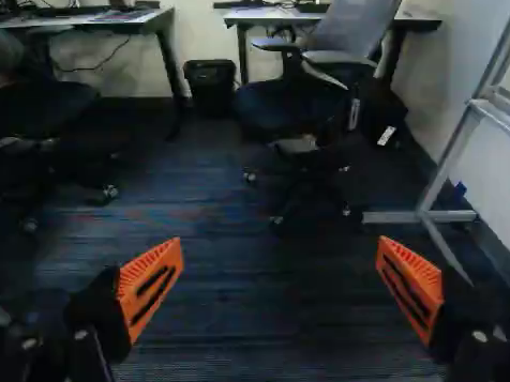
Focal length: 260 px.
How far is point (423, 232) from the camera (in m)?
1.22
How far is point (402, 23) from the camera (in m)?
1.45
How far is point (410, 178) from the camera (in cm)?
155.0
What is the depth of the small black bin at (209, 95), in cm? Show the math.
Real span ≈ 42.7 cm
Opposite edges: (209, 60), (209, 117)
Span in pixels = 117 − 60 = 57 px
Depth = focal length × real span / span in pixels = 260 × 42.7 / 57 = 194.8 cm
